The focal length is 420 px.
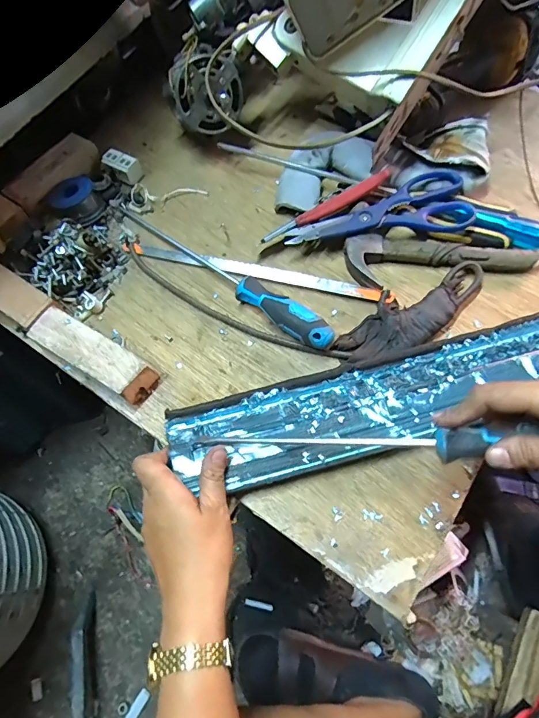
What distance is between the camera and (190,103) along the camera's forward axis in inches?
18.51

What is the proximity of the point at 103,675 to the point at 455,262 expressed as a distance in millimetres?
732

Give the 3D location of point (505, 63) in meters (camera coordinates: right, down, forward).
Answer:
(0.293, -0.367, 0.517)

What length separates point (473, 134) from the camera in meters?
0.47

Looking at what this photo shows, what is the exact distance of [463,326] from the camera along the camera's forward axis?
0.43 meters

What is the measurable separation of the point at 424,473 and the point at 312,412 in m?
0.12

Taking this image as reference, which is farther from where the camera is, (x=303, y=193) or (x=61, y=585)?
(x=61, y=585)

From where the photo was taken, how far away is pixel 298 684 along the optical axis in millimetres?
533

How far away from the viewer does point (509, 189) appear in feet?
1.65

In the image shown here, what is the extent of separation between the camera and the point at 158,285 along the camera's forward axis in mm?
462

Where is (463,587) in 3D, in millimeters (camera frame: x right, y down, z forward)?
(284, 335, 610)

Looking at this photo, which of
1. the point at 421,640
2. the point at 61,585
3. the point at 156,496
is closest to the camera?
the point at 156,496

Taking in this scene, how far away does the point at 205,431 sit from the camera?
14.62 inches

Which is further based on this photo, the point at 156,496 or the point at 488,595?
the point at 488,595

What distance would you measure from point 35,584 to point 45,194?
0.52 metres

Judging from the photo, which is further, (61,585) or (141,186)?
(61,585)

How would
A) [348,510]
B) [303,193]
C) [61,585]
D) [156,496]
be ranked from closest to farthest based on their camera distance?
1. [156,496]
2. [348,510]
3. [303,193]
4. [61,585]

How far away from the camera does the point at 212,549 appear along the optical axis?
30.6 cm

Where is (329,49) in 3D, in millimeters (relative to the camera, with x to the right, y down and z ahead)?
(60, -312, 419)

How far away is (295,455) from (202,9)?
1.602ft

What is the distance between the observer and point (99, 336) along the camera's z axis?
1.315ft

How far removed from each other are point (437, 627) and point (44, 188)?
0.75m

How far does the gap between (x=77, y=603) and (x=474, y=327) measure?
26.83 inches
